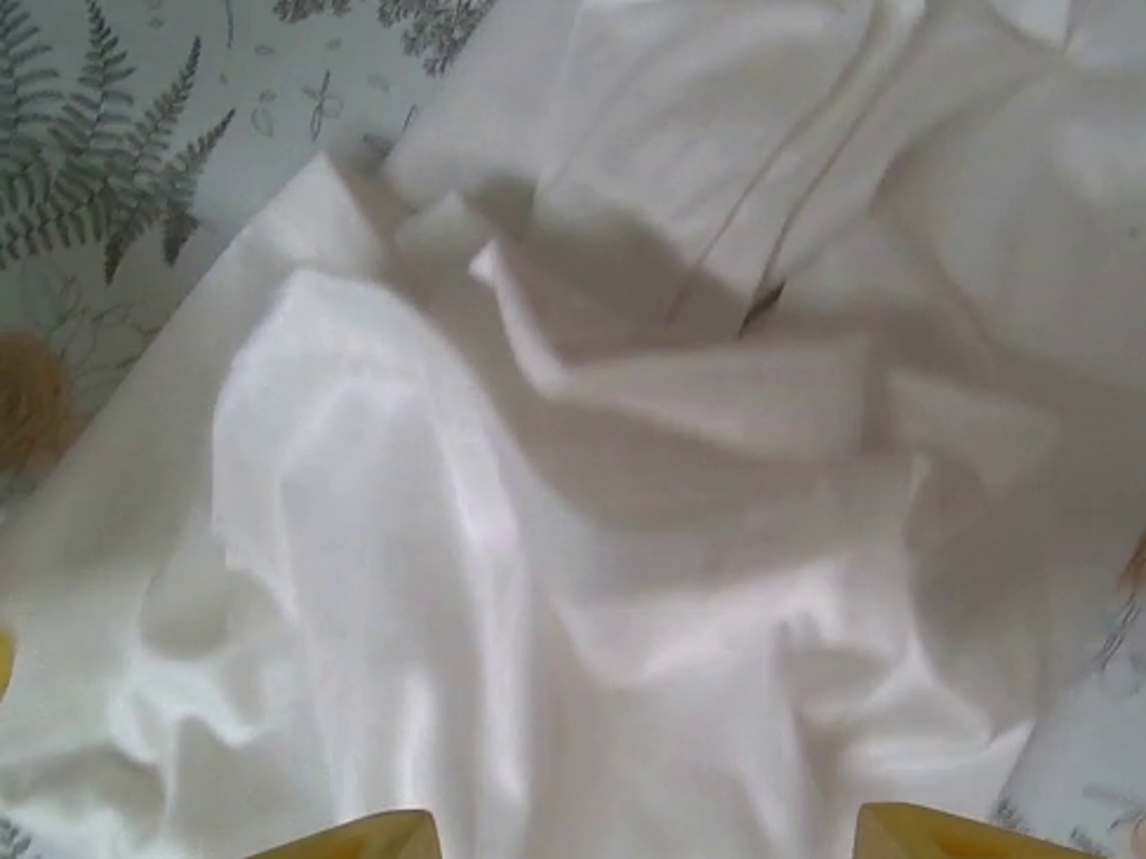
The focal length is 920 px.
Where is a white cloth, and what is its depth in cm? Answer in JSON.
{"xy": [450, 521], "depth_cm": 18.7}
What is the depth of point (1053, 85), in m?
0.235
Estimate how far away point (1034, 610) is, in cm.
20.9
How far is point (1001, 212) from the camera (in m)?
0.232
